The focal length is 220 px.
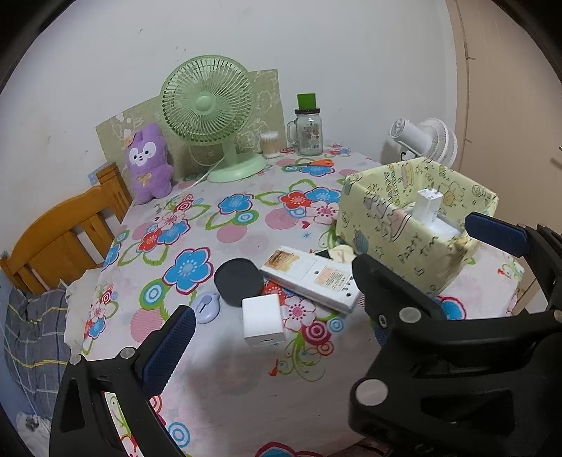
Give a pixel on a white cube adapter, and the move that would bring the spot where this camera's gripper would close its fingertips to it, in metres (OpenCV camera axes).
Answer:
[261,323], offset (-0.020, 0.039, 0.065)

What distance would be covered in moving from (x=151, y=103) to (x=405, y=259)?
2.313ft

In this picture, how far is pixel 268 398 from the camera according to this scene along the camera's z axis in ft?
0.522

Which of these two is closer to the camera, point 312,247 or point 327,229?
point 312,247

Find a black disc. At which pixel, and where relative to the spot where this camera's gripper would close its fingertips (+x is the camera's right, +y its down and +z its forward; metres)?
(239, 281), offset (-0.052, 0.007, 0.118)

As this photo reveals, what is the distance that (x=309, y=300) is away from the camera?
0.236 meters

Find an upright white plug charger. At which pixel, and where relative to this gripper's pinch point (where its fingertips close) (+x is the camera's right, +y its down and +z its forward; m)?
(426, 207), offset (0.206, -0.090, 0.126)

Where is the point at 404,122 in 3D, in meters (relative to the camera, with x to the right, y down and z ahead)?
(0.437, -0.444, 0.598)

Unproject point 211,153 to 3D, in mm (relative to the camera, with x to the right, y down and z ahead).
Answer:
(-225, -291, 610)

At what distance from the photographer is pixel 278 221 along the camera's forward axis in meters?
0.357

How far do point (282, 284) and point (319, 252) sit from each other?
0.210 feet

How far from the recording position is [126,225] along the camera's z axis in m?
0.439

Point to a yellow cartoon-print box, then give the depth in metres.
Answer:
[386, 225], 0.198 metres

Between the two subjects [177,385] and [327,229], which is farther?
[327,229]

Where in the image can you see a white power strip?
(312,277)

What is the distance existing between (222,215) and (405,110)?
91.8 cm

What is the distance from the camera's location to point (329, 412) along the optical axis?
0.468 feet

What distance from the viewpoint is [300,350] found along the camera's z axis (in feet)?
0.634

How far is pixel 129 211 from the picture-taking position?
0.503 meters

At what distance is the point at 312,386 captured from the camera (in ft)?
0.539

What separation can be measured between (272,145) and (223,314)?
0.518 meters

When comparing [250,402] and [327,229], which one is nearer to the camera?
[250,402]
